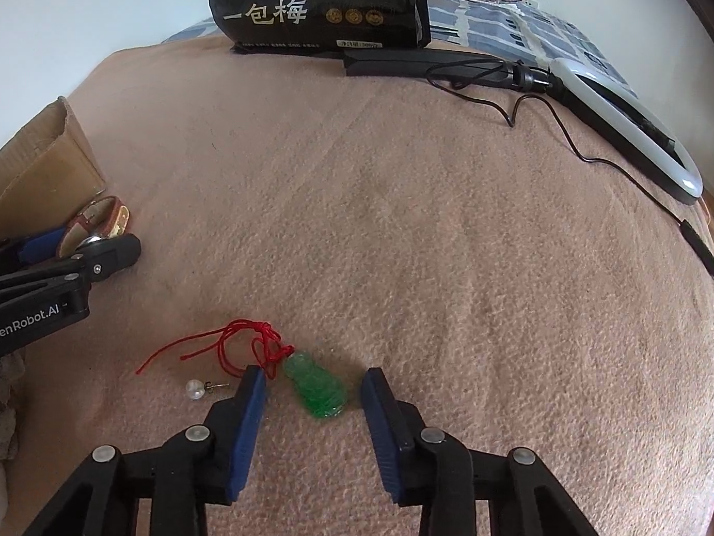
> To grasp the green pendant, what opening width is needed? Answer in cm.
Approximately 1.5 centimeters.
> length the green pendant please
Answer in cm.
Approximately 3.0 centimeters.
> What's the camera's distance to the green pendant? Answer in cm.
Approximately 11.9 centimeters.
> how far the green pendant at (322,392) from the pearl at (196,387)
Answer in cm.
Approximately 5.2 centimeters.
